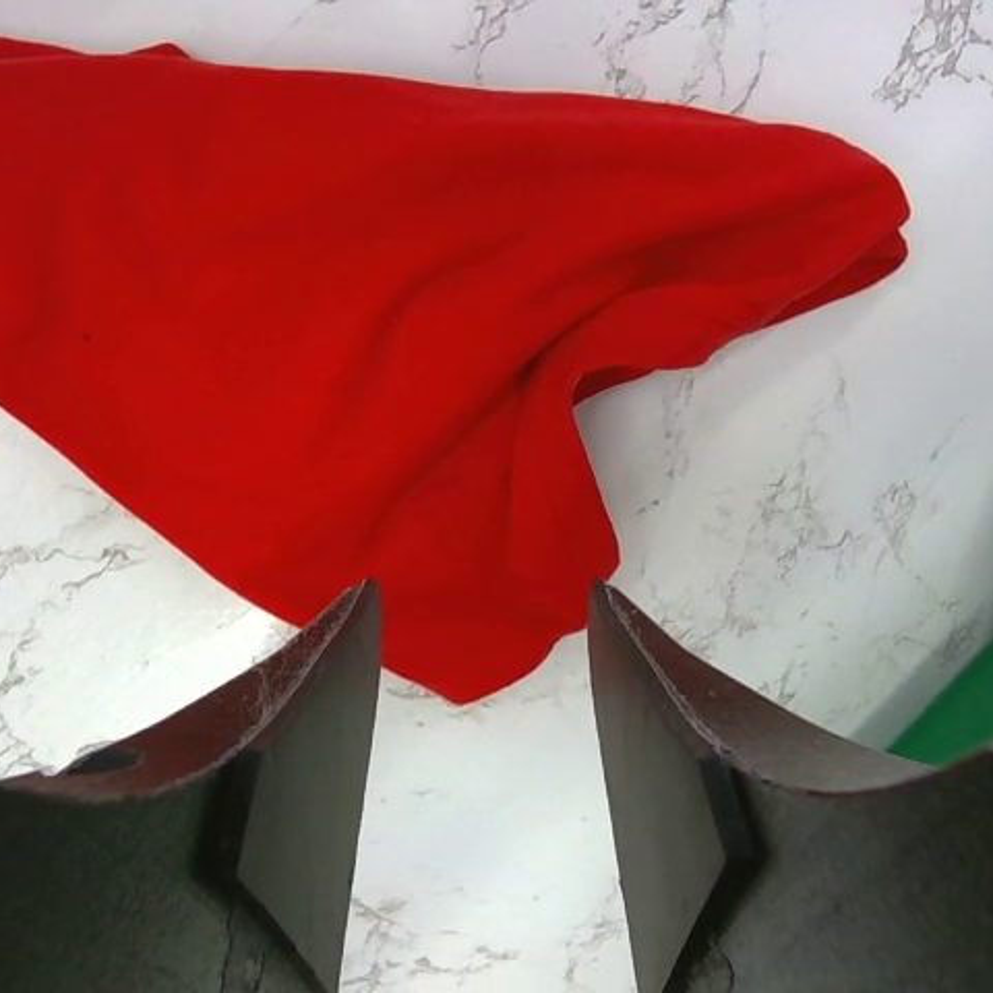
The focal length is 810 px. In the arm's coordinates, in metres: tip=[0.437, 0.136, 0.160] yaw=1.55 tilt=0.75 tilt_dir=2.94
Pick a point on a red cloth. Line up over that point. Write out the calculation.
Red cloth: pixel (311, 309)
Spot straight below the gripper: (423, 513)
Offset right in the image ≈ -0.034 m
Offset up in the image ≈ 0.066 m
Image right, in the arm's axes = (cos(yaw), sin(yaw)) = (cos(1.55), sin(1.55)) = (0.021, 1.000)
Image up, in the arm's axes = (-sin(yaw), cos(yaw)) = (-1.000, 0.021)
Move = offset right * image right + offset up * image up = -0.034 * (0.021, 1.000) + 0.066 * (-1.000, 0.021) = (-0.067, -0.033) m
New position = tip + move = (0.437, 0.136) + (-0.067, -0.033) = (0.370, 0.103) m
Length of the move = sqrt((-0.067)^2 + (-0.033)^2) = 0.075 m
Lined up already (within 0.02 m)? 0.075 >= 0.02, so no
